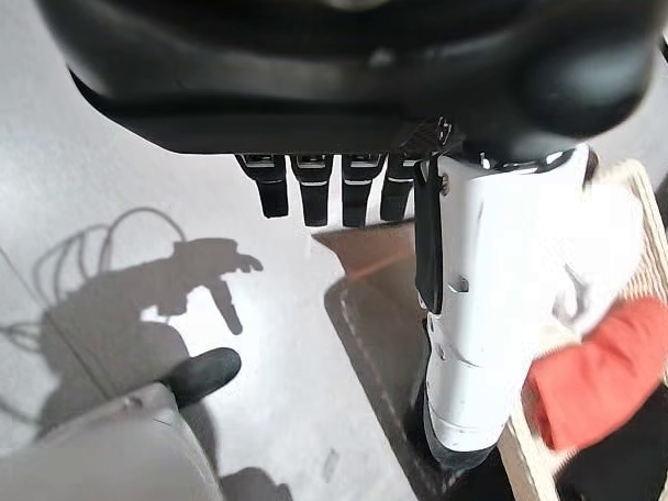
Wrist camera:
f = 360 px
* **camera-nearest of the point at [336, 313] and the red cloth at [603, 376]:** the red cloth at [603, 376]
